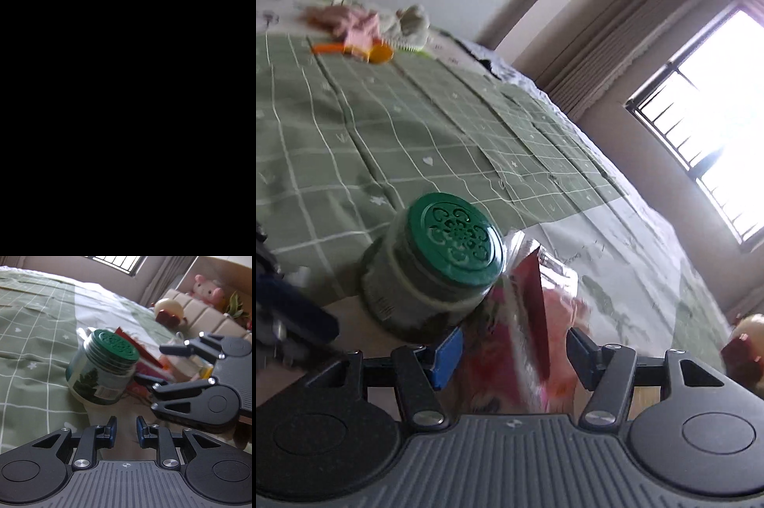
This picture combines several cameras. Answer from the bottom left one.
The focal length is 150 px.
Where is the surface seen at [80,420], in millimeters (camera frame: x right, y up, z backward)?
(-52, -44, -161)

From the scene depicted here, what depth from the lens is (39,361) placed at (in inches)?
7.51

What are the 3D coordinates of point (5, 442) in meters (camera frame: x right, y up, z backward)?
(-0.108, -0.054, -0.095)

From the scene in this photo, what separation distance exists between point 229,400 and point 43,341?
0.27m

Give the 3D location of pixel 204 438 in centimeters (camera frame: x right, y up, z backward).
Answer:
(4.8, -3.5, -8.0)

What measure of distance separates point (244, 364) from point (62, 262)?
6.939ft

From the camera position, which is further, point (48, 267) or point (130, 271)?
point (130, 271)

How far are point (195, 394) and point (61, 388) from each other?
158 mm

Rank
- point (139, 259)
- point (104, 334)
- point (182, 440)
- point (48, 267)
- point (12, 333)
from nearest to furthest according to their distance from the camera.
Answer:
point (182, 440)
point (104, 334)
point (12, 333)
point (48, 267)
point (139, 259)

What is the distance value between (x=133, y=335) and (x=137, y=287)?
1860 millimetres

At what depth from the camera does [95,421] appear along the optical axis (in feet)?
0.56

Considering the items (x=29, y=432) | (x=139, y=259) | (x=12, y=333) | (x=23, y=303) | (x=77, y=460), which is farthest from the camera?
(x=139, y=259)

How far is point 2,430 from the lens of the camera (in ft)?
0.33

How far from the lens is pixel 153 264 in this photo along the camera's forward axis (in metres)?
1.65

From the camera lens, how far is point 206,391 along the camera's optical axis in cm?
12.4

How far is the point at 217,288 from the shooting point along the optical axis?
1.01m

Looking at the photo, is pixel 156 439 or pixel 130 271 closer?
pixel 156 439

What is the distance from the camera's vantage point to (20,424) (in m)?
0.12

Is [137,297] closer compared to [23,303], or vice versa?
[23,303]

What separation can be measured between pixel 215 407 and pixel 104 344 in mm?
124

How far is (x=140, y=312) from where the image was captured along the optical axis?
0.90 m

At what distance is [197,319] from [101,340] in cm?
104.4

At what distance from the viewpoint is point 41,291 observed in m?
0.42
